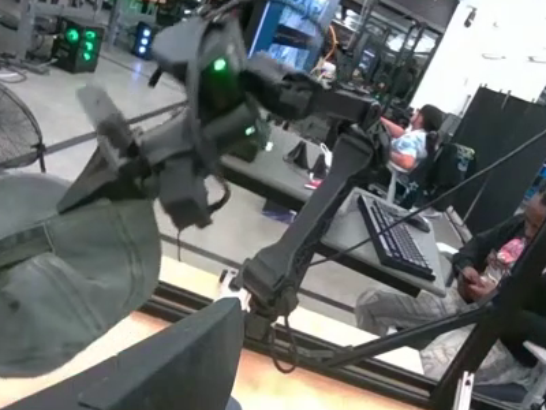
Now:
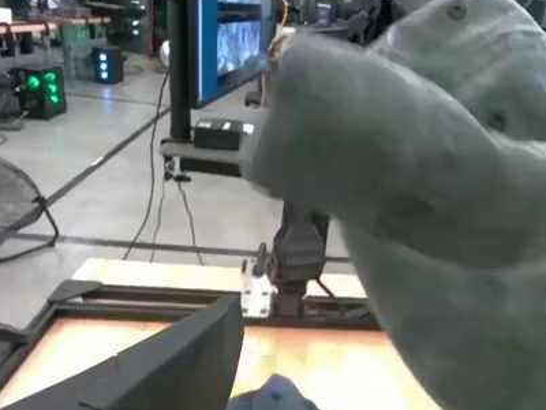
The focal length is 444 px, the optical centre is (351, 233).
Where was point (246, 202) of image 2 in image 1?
[238, 213]
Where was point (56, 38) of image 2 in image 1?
[108, 2]
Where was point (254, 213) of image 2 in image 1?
[243, 225]
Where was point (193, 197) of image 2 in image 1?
hidden
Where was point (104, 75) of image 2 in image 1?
[142, 50]
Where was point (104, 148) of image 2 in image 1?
hidden
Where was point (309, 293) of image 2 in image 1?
[278, 320]
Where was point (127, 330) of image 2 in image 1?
hidden
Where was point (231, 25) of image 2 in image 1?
[281, 46]
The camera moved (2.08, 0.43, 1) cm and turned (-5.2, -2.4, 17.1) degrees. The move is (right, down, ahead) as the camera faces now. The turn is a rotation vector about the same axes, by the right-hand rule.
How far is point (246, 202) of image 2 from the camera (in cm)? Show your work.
Same point in image 1: (238, 213)
Lens distortion: small
Without the rotation = (238, 213) rotated by (5.2, 2.4, -17.1) degrees = (250, 205)
Shift in x = 250 - 246 = 4 px, too small to triangulate
Depth by eye ~ 340.9 cm
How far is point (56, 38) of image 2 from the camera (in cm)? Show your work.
Same point in image 1: (108, 2)
Lens distortion: small
Without the rotation = (108, 2) rotated by (5.2, 2.4, -17.1) degrees = (58, 38)
Shift in x = 58 - 56 = 2 px, too small to triangulate
Depth by eye ~ 526.0 cm
